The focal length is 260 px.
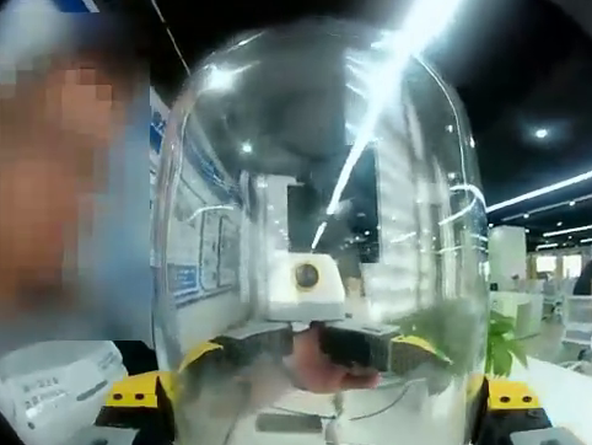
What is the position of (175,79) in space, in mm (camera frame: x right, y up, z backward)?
(-1167, 1377, -2008)

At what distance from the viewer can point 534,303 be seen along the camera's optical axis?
2624 mm

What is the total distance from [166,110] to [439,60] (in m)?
2.438

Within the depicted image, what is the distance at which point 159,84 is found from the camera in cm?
187.5

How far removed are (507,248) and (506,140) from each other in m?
3.599

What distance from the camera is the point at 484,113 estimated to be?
6.551 feet

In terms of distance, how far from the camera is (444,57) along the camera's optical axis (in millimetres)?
1579

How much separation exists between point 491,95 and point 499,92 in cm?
8.6

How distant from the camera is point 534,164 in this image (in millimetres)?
2301

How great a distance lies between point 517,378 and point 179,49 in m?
3.031

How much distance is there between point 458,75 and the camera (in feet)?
5.588

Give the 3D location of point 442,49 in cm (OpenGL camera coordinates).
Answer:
(110.8, 144.7, -150.7)

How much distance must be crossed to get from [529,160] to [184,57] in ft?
13.273

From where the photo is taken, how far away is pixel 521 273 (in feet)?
13.738

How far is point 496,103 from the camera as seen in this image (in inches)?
70.66

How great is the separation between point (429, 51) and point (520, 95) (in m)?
1.013

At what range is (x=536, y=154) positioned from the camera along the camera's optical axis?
213.4 cm

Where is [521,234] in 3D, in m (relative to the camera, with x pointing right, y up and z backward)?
(5.168, -0.099, -4.355)
